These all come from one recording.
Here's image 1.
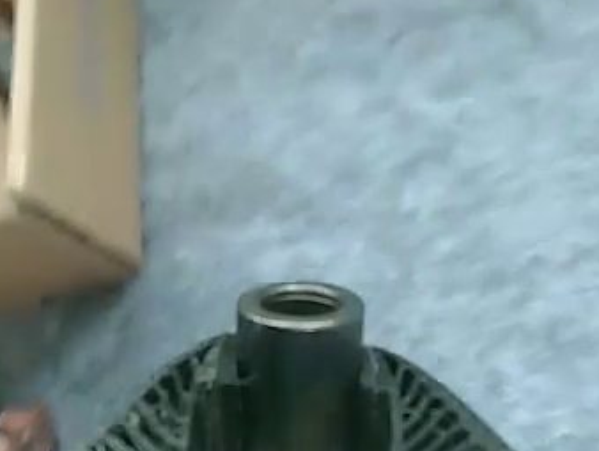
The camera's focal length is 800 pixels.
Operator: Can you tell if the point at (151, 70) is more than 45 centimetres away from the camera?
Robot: no
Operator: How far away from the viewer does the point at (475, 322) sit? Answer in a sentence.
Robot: Relative to the camera, the point at (475, 322) sits at a depth of 19 centimetres.
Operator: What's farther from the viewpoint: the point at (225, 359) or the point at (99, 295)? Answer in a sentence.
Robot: Between the point at (225, 359) and the point at (99, 295), the object deeper in the scene is the point at (99, 295).
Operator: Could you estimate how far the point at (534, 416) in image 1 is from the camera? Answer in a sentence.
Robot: Relative to the camera, the point at (534, 416) in image 1 sits at a depth of 17 centimetres.
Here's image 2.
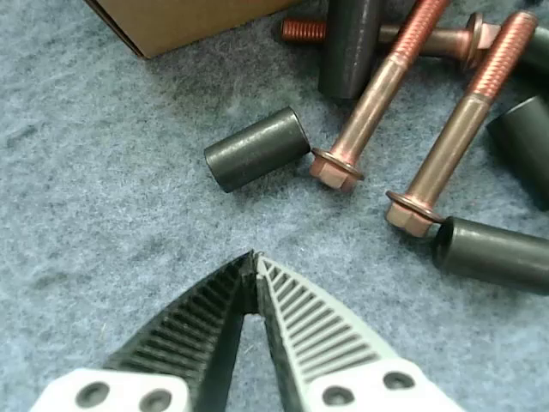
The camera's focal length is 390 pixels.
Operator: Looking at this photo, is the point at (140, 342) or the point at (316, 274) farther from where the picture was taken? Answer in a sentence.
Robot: Seen from the camera, of the point at (140, 342) and the point at (316, 274) the further one is the point at (316, 274).
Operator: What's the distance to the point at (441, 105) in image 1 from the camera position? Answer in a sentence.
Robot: The camera is separated from the point at (441, 105) in image 1 by 21 centimetres.
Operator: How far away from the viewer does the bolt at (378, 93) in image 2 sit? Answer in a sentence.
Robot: In camera coordinates, the bolt at (378, 93) in image 2 has a depth of 13 centimetres.
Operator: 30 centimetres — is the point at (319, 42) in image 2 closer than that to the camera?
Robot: yes
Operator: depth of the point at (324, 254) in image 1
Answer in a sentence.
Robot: The point at (324, 254) in image 1 lies at roughly 21 centimetres from the camera.
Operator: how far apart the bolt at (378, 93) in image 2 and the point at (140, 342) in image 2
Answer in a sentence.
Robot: Between the bolt at (378, 93) in image 2 and the point at (140, 342) in image 2, the distance is 10 centimetres.
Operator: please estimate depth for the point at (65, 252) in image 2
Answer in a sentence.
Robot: The range from the camera to the point at (65, 252) in image 2 is 15 centimetres.
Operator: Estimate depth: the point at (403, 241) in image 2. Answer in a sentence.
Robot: The distance between the lens and the point at (403, 241) in image 2 is 14 centimetres.
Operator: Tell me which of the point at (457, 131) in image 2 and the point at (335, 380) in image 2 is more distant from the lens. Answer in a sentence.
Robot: In terms of distance to the camera, between the point at (457, 131) in image 2 and the point at (335, 380) in image 2 the larger belongs to the point at (457, 131) in image 2.
